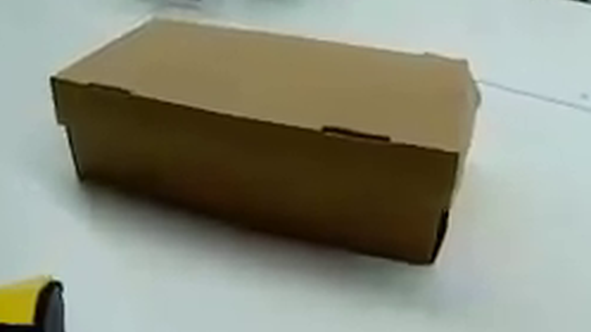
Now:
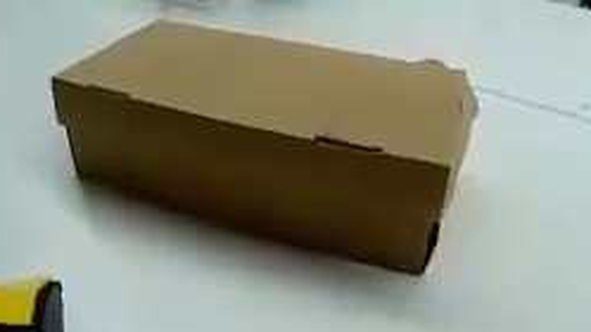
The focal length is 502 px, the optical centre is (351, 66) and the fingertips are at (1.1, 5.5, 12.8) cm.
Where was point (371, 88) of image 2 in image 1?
[375, 80]
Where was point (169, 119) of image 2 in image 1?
[172, 115]
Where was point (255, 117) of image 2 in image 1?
[259, 110]
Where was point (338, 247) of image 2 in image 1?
[344, 240]
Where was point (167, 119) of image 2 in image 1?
[169, 115]
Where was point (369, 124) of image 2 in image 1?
[374, 115]
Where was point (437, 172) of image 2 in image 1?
[445, 158]
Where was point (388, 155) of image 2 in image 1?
[395, 143]
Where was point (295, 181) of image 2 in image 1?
[300, 174]
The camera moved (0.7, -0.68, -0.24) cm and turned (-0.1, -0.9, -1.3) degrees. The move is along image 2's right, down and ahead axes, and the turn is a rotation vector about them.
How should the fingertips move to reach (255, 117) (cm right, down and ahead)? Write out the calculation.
Same point in image 1: (259, 110)
Lens distortion: small
Corrected for the turn = (259, 110) rotated by (0.1, 0.9, 1.3) degrees = (266, 107)
Disparity in x = 266 - 255 = 11 px
Pixels from centre = 266 - 351 = -85 px
Depth = (focal length * move right - pixels from centre * move ahead) / disparity = (502 * 0.7 - (-85) * (-0.24)) / 11 = (351.4 - 20.4) / 11 = 331 / 11 = 30.1 cm
Right of the camera = (x - centre x) * depth / focal length = (255 - 351) * 30.1 / 502 = -5.8 cm
Down from the camera = (y - centre y) * depth / focal length = (117 - 66) * 30.1 / 502 = 3.1 cm
Offset = (right, down, depth) - fingertips = (-5.8, 3.1, 30.1) - (1.1, 5.5, 12.8) = (-6.9, -2.4, 17.3) cm
Between the fingers? no
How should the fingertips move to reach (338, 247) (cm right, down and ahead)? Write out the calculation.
Same point in image 1: (344, 240)
Lens distortion: too large to triangulate
Estimated depth: about 32.0 cm
Right of the camera: about -0.9 cm
Down from the camera: about 12.1 cm
Offset = (right, down, depth) - fingertips = (-0.9, 12.1, 32.0) - (1.1, 5.5, 12.8) = (-2.0, 6.6, 19.2) cm
Between the fingers? no
